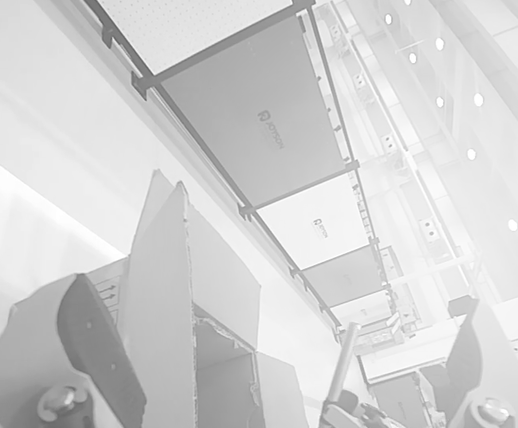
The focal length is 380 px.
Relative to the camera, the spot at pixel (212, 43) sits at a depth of 2.44 meters.
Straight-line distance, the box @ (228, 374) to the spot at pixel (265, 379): 0.06 meters.
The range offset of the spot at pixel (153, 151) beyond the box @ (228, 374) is 1.85 meters.
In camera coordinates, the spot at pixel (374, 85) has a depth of 8.11 meters.
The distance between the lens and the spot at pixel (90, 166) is 1.79 meters.
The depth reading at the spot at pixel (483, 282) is 6.52 meters.
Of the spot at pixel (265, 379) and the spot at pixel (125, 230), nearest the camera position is the spot at pixel (265, 379).
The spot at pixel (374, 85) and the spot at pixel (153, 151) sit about 6.77 meters from each other.
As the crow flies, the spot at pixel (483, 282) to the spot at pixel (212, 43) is 6.34 meters.
